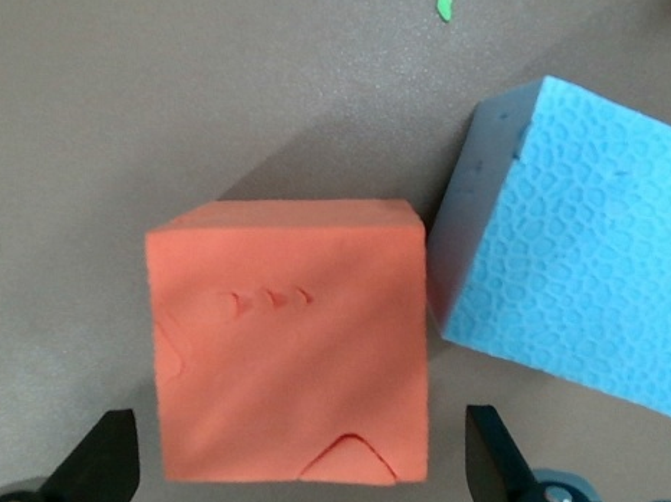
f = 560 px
> For alignment with the light blue block at (605, 240), how much vertical motion in the tool frame does the gripper need?
up 2.3 in
> How far is the orange block at (288, 302) from the end effector fingertips?
2.2 in
> Is the light blue block at (605, 240) found on the right side of the jaws from the camera's view? (yes/no)
yes
